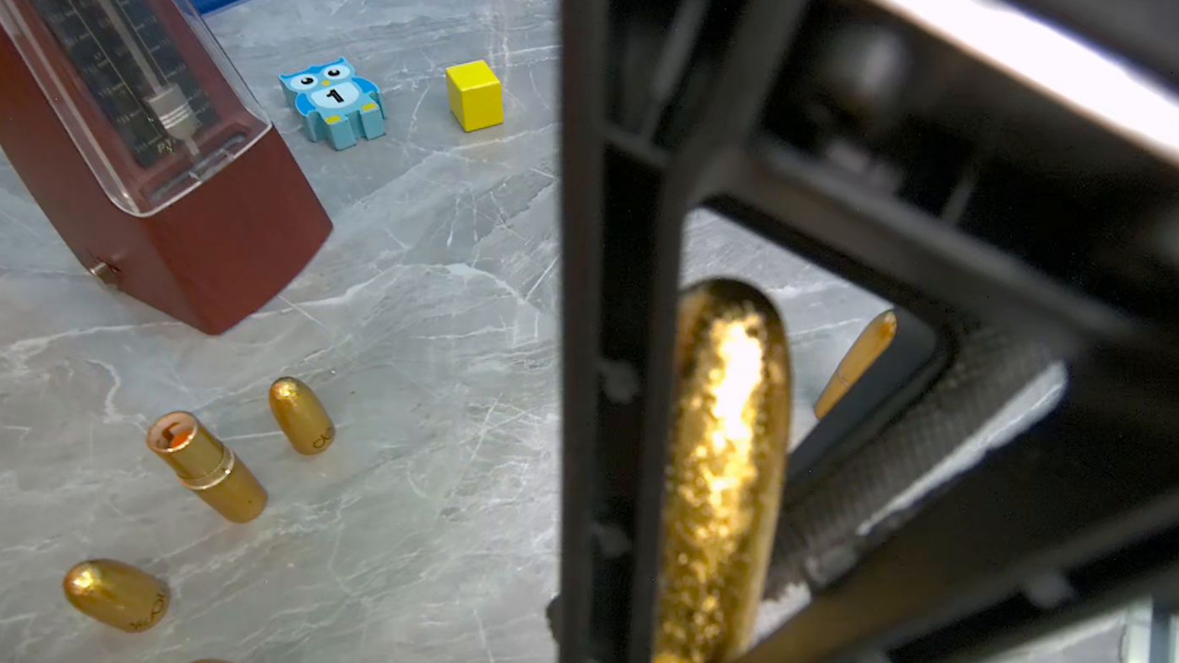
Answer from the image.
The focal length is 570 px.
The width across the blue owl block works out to 5.1 centimetres.
